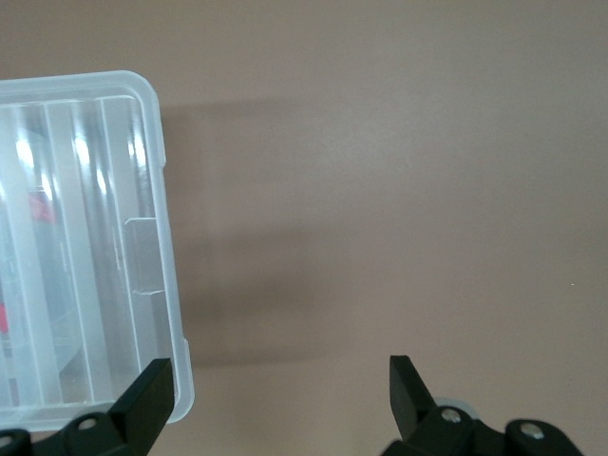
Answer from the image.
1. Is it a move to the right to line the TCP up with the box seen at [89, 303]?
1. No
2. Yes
1
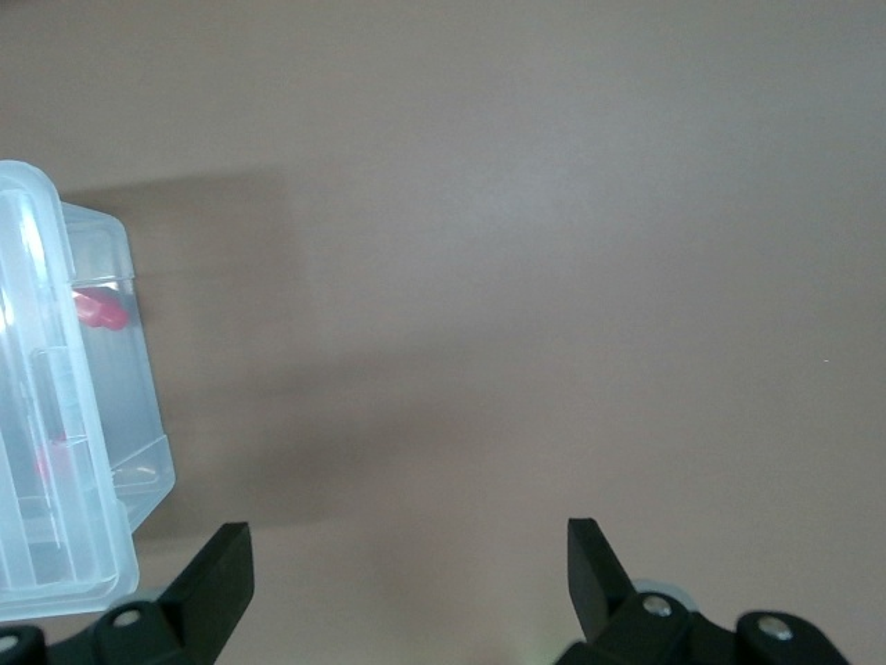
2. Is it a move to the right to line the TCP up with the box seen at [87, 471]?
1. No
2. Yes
1
